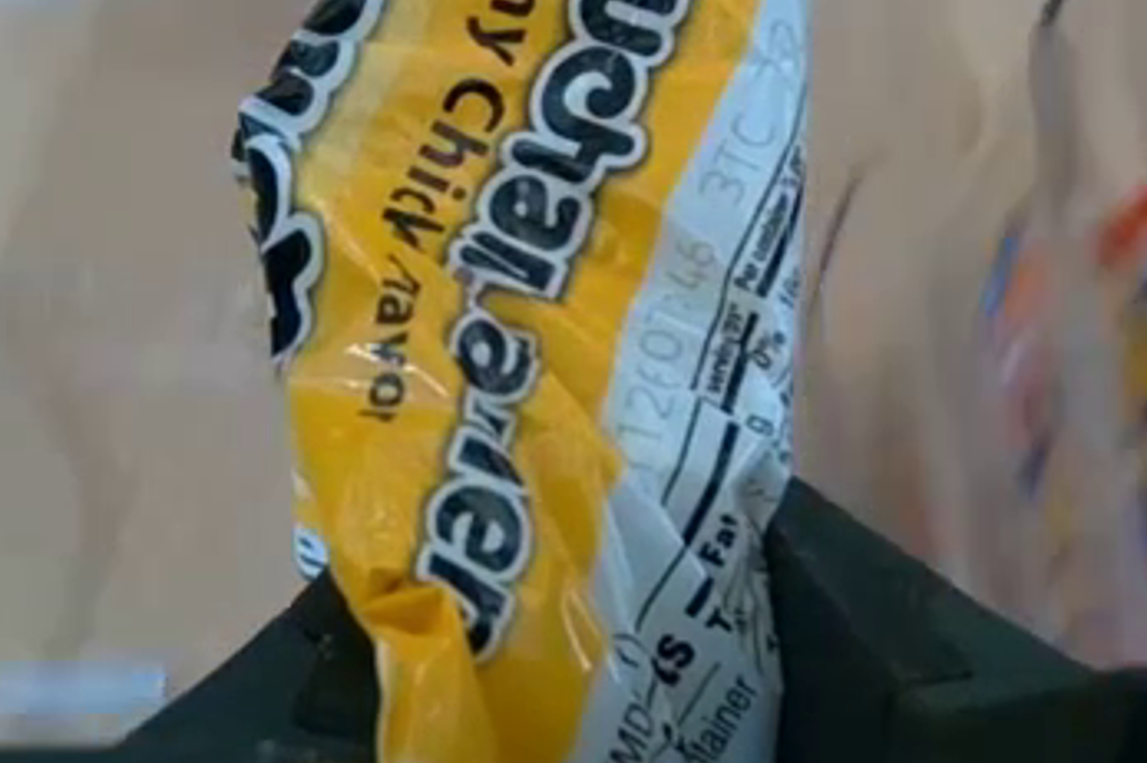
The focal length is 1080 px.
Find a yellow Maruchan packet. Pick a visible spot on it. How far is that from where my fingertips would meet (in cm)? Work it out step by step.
Where the fingertips would meet: pixel (548, 541), depth ≈ 10.9 cm
Yellow Maruchan packet: pixel (520, 153), depth ≈ 8.1 cm
Ahead = object depth − fingertip depth = 8.1 − 10.9 = -2.8 cm
Right of the fingertips ≈ -0.5 cm
Down from the fingertips ≈ -3.4 cm
Total distance = √(ahead² + right² + down²) = √((-2.8)² + (-0.5)² + (-3.4)²) = 4.4 cm
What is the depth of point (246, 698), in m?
0.06
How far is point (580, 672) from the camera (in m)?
0.07
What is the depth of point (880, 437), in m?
0.24
